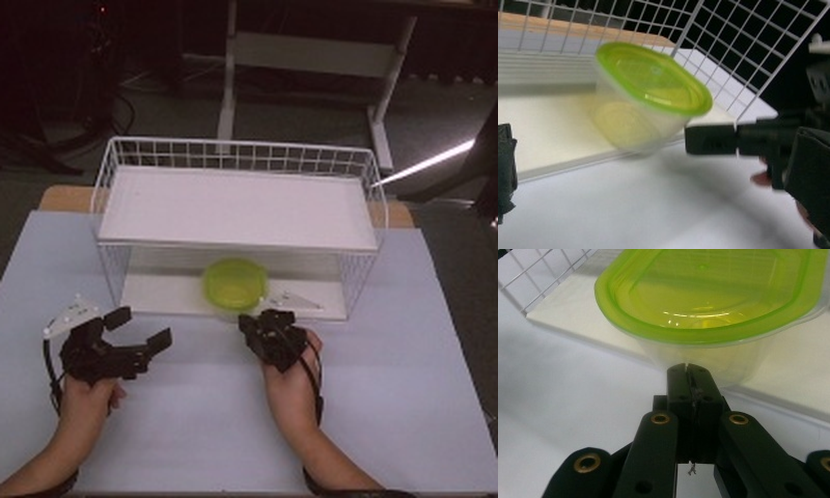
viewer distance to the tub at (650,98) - 20.8 cm.
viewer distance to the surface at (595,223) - 19.1 cm.
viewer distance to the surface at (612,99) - 21.6 cm.
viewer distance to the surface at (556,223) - 17.5 cm.
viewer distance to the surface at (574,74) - 30.0 cm.
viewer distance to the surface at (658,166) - 27.3 cm.
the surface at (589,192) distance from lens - 20.8 cm.
